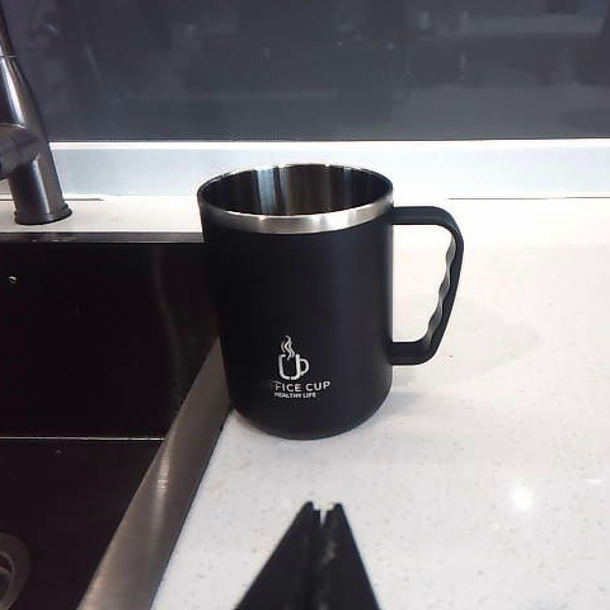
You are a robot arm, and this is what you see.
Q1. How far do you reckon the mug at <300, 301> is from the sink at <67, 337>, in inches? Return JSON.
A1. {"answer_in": 14.3}

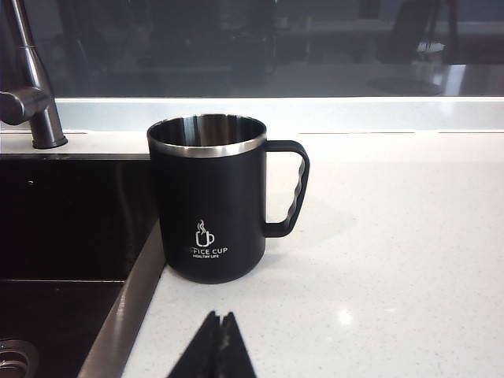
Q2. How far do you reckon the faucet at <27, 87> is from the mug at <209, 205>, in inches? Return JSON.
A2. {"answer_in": 16.6}

